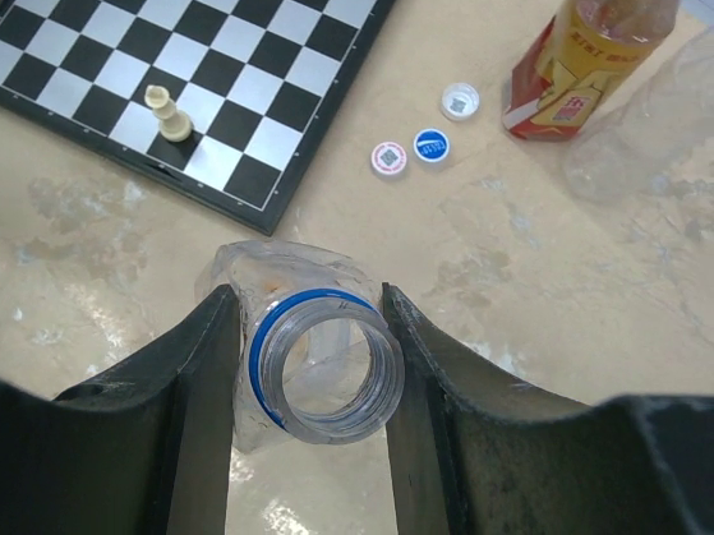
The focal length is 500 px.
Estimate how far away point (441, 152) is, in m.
0.40
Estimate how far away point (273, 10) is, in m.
0.43
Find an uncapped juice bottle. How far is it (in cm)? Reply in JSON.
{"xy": [594, 44], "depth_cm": 29.5}
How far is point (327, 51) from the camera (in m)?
0.42
